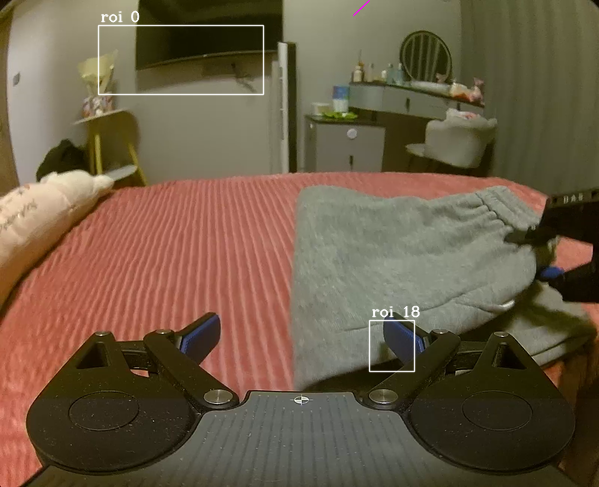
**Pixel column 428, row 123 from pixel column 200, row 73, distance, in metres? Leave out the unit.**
1.49

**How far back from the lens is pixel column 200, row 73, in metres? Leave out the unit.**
1.53

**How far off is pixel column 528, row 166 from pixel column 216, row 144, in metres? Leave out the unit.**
1.98

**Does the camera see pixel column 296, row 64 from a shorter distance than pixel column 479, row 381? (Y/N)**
N.

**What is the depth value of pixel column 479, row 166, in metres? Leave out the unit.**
1.39

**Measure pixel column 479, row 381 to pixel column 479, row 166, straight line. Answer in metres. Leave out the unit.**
1.80

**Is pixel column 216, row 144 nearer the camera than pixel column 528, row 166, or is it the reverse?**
pixel column 528, row 166

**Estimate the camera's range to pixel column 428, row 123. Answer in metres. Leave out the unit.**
1.27

